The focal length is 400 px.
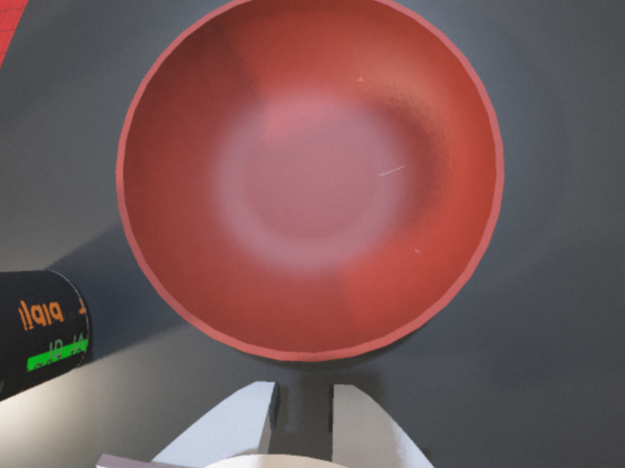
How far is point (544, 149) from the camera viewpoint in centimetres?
16.4

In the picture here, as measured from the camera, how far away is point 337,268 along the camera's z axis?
16.0 centimetres

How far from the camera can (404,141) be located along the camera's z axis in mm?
161

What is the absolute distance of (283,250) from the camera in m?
0.164

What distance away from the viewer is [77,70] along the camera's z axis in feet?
0.590

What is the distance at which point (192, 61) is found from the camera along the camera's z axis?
0.146 m

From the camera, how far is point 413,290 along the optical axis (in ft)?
0.460

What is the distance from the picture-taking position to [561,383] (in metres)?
0.158

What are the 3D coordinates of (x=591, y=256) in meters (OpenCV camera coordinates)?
(0.133, 0.009, 0.160)

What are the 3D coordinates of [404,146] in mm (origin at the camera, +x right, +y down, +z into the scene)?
(38, -37, 162)

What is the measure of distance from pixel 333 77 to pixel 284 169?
45mm

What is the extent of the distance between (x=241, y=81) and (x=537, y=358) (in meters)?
0.181

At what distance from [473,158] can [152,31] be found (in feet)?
0.542

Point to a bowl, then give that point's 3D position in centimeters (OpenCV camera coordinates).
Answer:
(309,173), at (-0.1, -2.5, 16.5)

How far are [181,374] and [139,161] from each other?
95 mm
